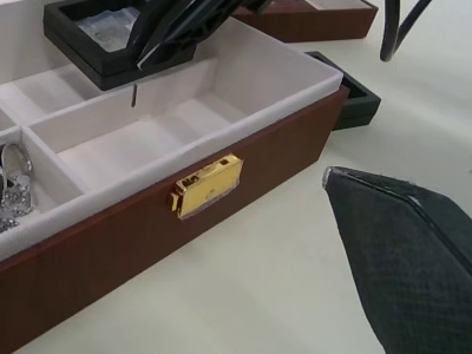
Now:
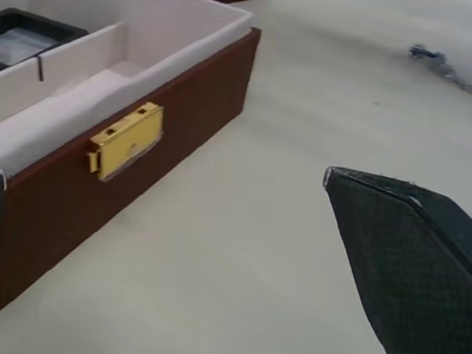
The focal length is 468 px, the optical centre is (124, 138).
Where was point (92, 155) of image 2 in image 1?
[175, 196]
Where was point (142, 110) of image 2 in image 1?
[224, 160]
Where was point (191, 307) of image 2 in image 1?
[242, 344]
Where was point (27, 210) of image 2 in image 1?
[114, 237]
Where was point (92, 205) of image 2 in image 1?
[167, 236]
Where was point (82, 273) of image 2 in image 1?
[149, 294]
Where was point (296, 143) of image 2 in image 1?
hidden
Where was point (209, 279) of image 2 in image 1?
[262, 321]
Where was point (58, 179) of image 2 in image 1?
[143, 214]
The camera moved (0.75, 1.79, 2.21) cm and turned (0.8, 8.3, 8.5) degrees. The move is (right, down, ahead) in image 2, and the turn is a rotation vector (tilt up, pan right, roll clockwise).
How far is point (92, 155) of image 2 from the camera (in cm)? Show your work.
Match in image 1: (175, 196)
Lens distortion: small
Without the rotation = (175, 196) rotated by (-0.8, -8.3, -8.5) degrees = (116, 199)
Shift in y = 199 - 155 = 44 px
Pixels from centre = 199 - 138 = 61 px
Depth = (focal length * move down - pixels from centre * move ahead) / shift = (468 * 1.79 - 61 * 2.21) / 44 = (837.72 - 134.81) / 44 = 702.91 / 44 = 16.0 cm
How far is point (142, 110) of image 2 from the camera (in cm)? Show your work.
Match in image 1: (224, 160)
Lens distortion: small
Without the rotation = (224, 160) rotated by (-0.8, -8.3, -8.5) degrees = (158, 156)
Shift in y = 156 - 110 = 46 px
Pixels from centre = 156 - 138 = 18 px
Depth = (focal length * move down - pixels from centre * move ahead) / shift = (468 * 1.79 - 18 * 2.21) / 46 = (837.72 - 39.78) / 46 = 797.94 / 46 = 17.3 cm
